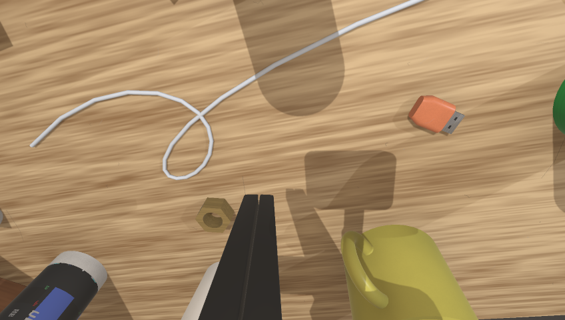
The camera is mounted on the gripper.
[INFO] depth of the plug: 177mm.
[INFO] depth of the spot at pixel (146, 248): 268mm.
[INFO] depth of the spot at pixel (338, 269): 263mm.
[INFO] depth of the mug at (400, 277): 190mm.
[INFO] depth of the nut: 238mm.
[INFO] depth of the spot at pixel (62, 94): 199mm.
